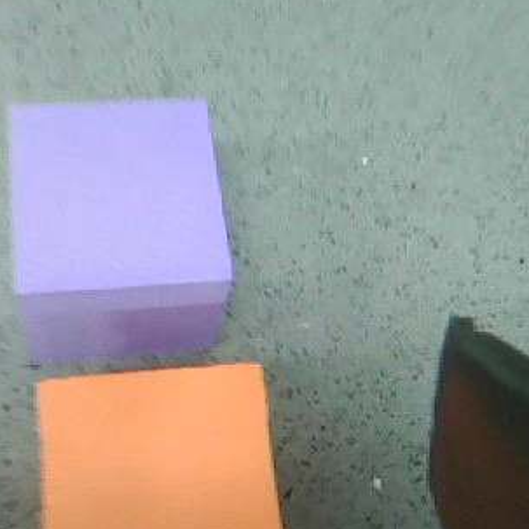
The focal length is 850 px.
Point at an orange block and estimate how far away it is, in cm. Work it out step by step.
Position in the image: (163, 514)
Edges: (42, 517), (277, 496)
Span in pixels = sqrt((277 - 42)^2 + (517 - 496)^2) = 236 px
Actual span ≈ 5.7 cm
Depth = focal length * actual span / span in pixels = 850 * 5.7 / 236 = 20.5 cm
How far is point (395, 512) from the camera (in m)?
0.268
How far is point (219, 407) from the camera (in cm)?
22.1
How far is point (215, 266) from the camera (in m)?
0.239
